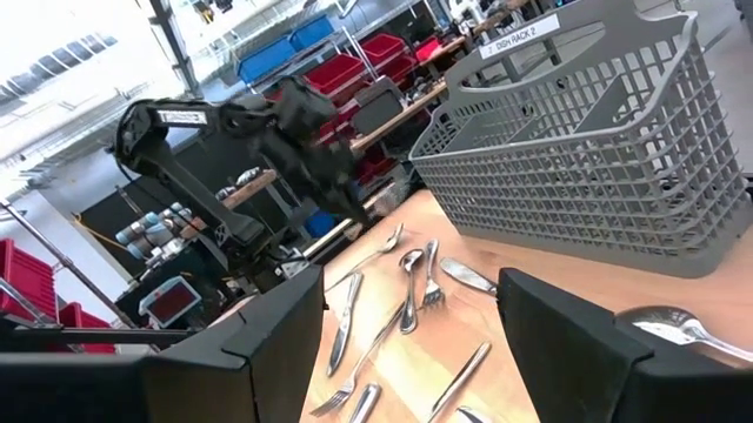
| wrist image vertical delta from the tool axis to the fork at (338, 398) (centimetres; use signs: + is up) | -25.6 |
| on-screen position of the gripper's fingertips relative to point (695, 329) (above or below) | above |
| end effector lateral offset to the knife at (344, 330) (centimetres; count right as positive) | -5.6 |
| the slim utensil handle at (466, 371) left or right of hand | right |
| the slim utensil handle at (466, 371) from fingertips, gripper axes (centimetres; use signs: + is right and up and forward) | [6.3, -18.1, 15.6] |
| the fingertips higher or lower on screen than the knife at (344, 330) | higher |
